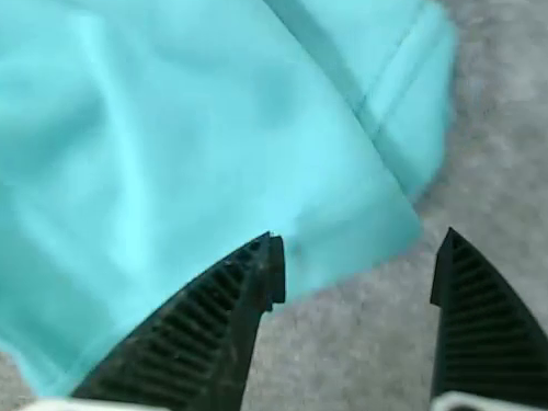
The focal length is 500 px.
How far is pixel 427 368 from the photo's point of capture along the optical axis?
0.200m

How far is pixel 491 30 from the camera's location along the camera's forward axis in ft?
0.430

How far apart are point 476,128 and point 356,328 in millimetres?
90

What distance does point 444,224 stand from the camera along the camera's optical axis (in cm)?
16.3

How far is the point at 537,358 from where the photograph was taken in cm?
8.6

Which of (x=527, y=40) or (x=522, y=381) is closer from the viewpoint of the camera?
(x=522, y=381)

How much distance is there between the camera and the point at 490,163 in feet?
0.493

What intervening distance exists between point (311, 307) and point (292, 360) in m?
0.031

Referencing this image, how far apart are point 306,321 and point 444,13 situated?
4.75 inches

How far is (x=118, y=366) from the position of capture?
0.293 feet

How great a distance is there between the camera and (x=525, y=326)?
93mm

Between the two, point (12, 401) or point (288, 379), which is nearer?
point (288, 379)

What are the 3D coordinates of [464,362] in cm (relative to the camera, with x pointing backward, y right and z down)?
(-8.7, 3.3, 2.8)

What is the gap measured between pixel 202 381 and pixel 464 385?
0.044 m

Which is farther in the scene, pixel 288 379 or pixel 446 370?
pixel 288 379

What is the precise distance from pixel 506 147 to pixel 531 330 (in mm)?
72

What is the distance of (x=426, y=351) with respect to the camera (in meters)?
0.194

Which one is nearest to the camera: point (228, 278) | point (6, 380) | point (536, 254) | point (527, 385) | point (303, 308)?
point (527, 385)

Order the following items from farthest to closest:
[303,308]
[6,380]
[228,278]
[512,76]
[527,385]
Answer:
[6,380] → [303,308] → [512,76] → [228,278] → [527,385]

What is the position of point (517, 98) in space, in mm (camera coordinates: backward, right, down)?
(-139, 70, -31)

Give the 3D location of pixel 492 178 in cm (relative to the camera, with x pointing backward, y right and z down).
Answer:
(-15.3, 6.8, -0.9)

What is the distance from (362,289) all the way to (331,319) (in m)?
0.019

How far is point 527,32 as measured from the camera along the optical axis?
0.427 feet
